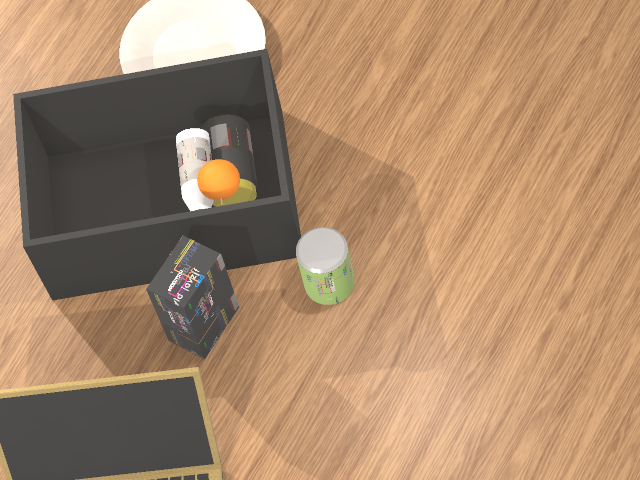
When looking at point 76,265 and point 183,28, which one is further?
point 183,28

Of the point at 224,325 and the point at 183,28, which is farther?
the point at 183,28

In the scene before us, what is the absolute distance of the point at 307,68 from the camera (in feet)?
9.35

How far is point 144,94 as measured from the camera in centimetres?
271.0

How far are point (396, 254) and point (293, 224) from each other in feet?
0.57

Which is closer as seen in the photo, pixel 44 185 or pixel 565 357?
pixel 565 357

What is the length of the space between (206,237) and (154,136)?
0.28 metres

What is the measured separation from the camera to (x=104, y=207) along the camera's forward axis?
2.77m

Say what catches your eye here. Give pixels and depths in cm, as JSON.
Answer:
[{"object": "bottle", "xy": [191, 165], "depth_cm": 266.1}]

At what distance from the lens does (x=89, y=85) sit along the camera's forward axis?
2.67 m

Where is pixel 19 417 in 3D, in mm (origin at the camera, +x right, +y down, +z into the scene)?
(-407, 240, 2467)

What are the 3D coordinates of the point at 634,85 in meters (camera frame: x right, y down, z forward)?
(0.478, -0.235, 2.767)

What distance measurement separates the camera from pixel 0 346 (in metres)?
2.68

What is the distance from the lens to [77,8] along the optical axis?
295.4 cm

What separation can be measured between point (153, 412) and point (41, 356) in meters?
0.27

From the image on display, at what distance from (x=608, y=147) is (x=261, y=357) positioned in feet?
2.00

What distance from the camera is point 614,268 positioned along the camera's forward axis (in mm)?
2625

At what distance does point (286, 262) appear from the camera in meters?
2.69
